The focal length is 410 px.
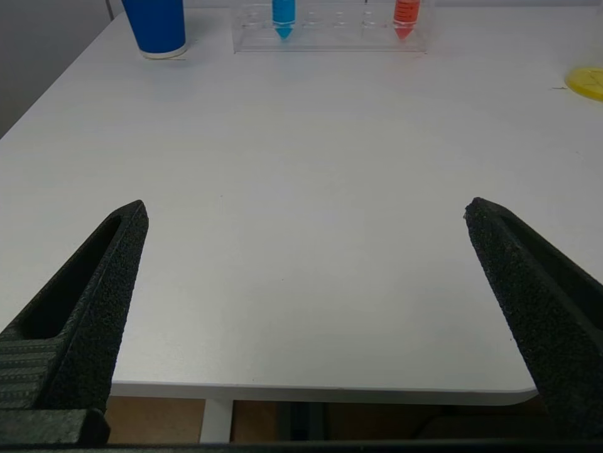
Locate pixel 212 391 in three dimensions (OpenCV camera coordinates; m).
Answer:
(-0.048, 0.089, 0.216)

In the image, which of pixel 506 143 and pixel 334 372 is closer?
pixel 334 372

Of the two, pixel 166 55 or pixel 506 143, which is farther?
pixel 166 55

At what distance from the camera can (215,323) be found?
0.238 m

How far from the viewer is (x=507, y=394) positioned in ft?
0.707

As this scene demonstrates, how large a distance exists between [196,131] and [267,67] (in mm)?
149

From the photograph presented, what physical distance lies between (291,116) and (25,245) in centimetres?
25.5

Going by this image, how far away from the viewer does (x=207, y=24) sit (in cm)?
57.8

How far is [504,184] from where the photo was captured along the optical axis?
1.082 feet

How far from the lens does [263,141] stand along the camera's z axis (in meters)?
0.367

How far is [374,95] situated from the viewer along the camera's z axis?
42.9 centimetres

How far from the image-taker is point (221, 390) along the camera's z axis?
0.709 feet

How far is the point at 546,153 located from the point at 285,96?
25.0cm

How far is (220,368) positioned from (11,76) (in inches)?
33.01

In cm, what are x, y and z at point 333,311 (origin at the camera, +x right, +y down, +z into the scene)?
(1.9, 5.1, 24.5)

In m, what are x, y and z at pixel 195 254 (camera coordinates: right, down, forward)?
(-0.073, 0.019, 0.274)

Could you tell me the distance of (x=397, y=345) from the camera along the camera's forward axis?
0.231 m

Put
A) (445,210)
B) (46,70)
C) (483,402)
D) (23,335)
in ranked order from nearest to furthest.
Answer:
(23,335) < (483,402) < (445,210) < (46,70)

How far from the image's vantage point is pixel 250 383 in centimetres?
21.4

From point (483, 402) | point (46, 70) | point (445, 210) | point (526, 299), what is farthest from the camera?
point (46, 70)

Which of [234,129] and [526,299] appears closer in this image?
[526,299]

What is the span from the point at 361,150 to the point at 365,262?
0.128m

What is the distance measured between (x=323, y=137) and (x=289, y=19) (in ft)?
0.722
